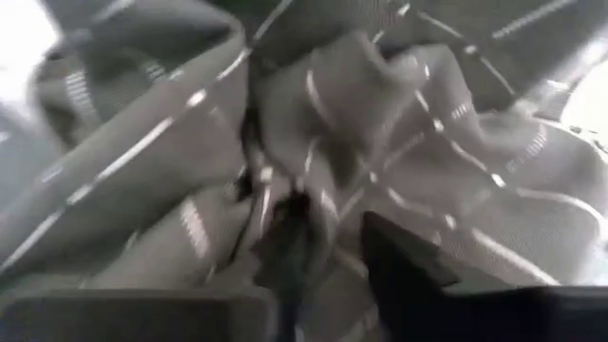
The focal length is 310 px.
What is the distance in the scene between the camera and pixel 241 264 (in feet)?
0.222

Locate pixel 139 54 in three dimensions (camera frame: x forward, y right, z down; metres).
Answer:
(0.108, -0.059, -0.041)

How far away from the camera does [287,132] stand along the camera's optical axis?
113 millimetres

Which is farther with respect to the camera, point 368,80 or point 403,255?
point 368,80

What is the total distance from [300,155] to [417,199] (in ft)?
0.158

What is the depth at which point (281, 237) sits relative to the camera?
0.273ft

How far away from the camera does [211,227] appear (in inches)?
3.66

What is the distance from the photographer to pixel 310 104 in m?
0.114

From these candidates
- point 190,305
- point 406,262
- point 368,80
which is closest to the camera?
point 190,305

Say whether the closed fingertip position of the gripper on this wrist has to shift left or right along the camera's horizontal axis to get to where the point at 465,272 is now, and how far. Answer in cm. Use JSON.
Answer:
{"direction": "right", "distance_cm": 2.3}

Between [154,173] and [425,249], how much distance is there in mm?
80

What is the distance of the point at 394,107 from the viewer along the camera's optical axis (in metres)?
0.117

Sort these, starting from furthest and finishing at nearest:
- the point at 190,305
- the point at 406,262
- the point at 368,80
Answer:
the point at 368,80 > the point at 406,262 > the point at 190,305

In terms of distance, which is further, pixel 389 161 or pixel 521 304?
pixel 389 161

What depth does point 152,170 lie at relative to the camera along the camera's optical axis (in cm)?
9.3

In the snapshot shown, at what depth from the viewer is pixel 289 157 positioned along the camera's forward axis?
11.0 centimetres

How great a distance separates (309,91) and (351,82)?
17 mm

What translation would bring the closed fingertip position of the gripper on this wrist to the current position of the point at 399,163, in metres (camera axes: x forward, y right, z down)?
(0.014, 0.026, -0.022)

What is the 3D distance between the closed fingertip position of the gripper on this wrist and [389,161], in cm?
3.4

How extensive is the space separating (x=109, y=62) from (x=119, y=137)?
0.036 metres

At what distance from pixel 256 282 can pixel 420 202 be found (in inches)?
3.12

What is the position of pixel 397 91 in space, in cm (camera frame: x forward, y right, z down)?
(11.7, 3.4, -3.1)

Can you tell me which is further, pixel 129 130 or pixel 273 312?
pixel 129 130

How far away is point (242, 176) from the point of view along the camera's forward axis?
10.9 cm

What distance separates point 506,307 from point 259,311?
0.033 m

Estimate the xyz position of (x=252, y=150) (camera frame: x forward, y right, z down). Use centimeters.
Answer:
(11.2, -2.0, -0.8)
